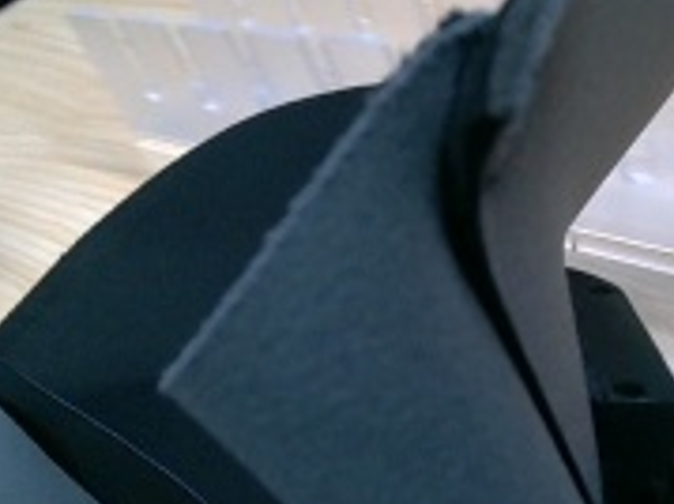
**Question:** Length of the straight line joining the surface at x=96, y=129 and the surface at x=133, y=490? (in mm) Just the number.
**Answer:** 307

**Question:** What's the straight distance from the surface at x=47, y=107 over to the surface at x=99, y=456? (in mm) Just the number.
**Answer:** 351

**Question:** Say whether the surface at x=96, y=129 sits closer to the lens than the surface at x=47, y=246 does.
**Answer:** nope

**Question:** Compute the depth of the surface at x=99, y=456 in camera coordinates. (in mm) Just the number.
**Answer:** 171

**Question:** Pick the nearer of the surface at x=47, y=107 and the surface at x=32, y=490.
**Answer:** surface at x=32, y=490

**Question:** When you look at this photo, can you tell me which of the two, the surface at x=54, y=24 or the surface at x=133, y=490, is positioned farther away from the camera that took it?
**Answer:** surface at x=54, y=24

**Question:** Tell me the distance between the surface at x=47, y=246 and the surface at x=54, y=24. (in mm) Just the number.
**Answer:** 259

